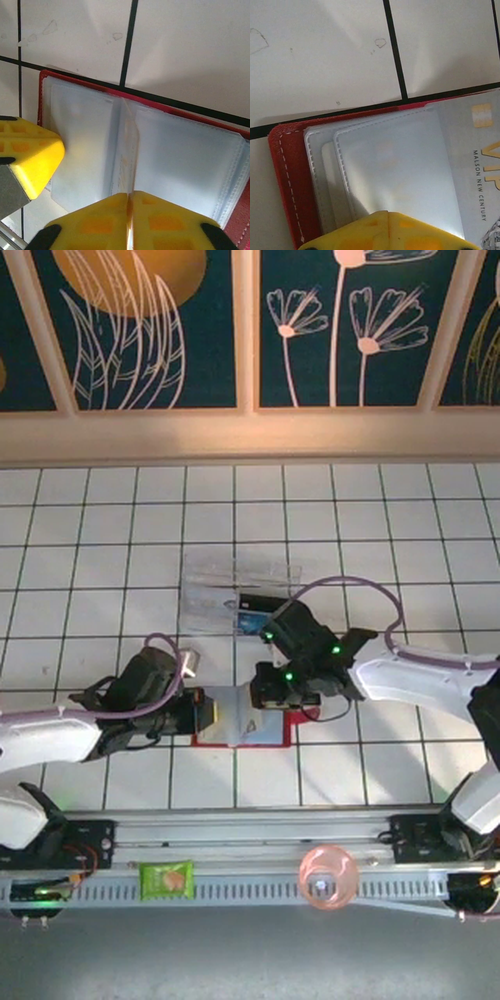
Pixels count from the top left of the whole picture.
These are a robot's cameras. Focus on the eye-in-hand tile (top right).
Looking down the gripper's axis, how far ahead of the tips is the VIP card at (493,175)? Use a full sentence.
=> The forward distance from the fingertips along the tool axis to the VIP card at (493,175) is 2.4 centimeters.
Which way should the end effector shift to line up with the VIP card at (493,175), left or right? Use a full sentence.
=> To reach the VIP card at (493,175), the hand has to go right.
